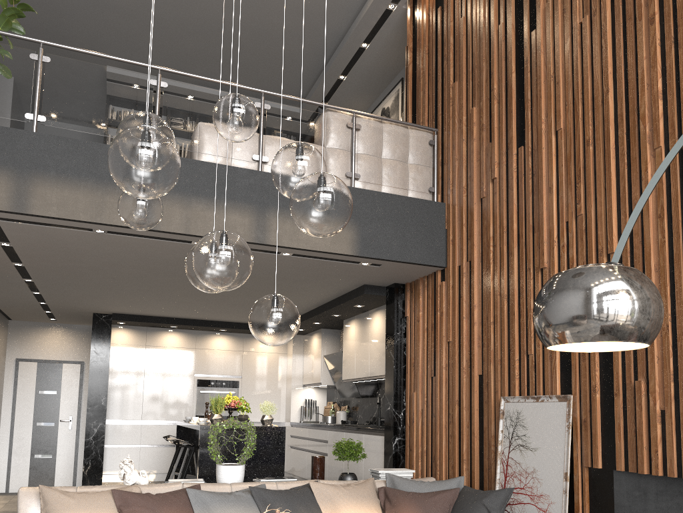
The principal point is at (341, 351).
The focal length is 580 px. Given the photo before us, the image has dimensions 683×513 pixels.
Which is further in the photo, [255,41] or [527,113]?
[255,41]

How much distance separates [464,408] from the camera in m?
4.89

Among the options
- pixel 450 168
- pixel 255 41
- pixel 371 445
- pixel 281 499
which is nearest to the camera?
pixel 281 499

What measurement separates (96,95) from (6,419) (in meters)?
6.39

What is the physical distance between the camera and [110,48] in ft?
24.9

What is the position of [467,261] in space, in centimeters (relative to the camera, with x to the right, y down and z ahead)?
(109, -77, 502)

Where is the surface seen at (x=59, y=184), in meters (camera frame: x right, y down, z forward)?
(-2.02, -1.20, 4.18)

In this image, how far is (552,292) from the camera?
4.91ft

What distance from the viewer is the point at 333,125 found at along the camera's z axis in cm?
511

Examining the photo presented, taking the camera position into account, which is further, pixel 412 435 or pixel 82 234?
pixel 412 435

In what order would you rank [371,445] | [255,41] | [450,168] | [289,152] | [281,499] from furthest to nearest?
1. [255,41]
2. [371,445]
3. [450,168]
4. [281,499]
5. [289,152]

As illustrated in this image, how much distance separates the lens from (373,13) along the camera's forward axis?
6523mm

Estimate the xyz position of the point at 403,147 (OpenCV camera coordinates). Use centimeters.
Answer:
(57, -187, 535)

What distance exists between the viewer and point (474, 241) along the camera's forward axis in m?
4.88

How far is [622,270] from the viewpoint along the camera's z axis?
56.9 inches

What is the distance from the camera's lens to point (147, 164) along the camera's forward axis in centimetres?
188

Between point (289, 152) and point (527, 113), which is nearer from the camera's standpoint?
point (289, 152)

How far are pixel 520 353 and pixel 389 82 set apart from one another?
16.8ft

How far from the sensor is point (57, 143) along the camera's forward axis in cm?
419

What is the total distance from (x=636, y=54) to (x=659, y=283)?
1.41 metres

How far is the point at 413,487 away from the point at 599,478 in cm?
128

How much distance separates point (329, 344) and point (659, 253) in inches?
228

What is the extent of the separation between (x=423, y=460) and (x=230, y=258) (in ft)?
12.3
